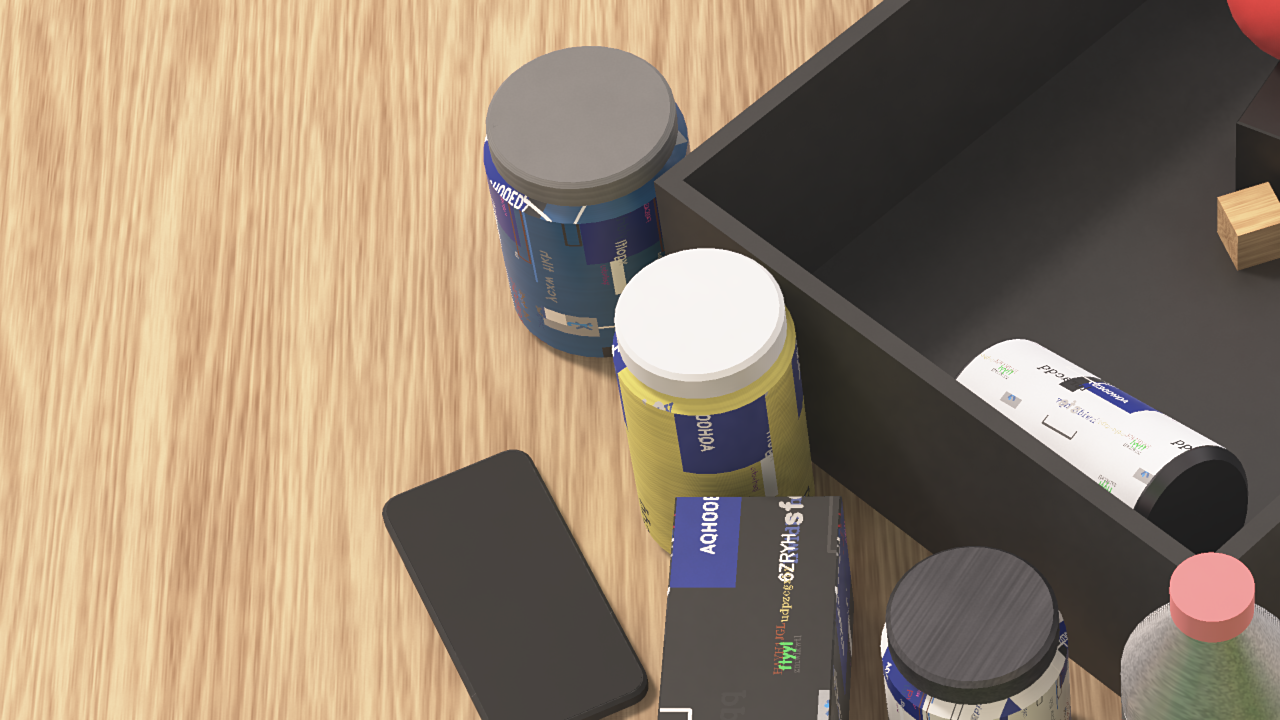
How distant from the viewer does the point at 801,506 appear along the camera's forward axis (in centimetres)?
161.4

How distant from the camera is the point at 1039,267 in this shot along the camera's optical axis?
5.810 ft

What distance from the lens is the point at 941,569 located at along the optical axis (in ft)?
5.113

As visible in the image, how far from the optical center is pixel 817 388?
1.673m

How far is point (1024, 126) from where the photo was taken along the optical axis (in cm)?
182.2

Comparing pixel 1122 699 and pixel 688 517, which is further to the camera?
pixel 688 517

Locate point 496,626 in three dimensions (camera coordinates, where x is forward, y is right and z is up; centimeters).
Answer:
(167.8, -5.9, -10.9)

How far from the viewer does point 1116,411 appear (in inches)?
63.63

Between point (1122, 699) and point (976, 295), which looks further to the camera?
point (976, 295)

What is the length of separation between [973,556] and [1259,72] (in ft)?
1.204

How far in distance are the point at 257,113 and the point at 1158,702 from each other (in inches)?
23.30

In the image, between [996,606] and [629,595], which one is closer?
[996,606]

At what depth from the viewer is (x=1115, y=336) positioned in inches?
68.63

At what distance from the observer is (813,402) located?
168.4 centimetres

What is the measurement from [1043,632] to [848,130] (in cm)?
29.2

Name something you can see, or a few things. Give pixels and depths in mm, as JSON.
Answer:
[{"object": "cube", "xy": [1250, 225], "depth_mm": 1743}]

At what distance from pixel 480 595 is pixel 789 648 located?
170mm

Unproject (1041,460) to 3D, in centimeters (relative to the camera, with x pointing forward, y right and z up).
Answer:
(156.1, 15.3, -3.8)
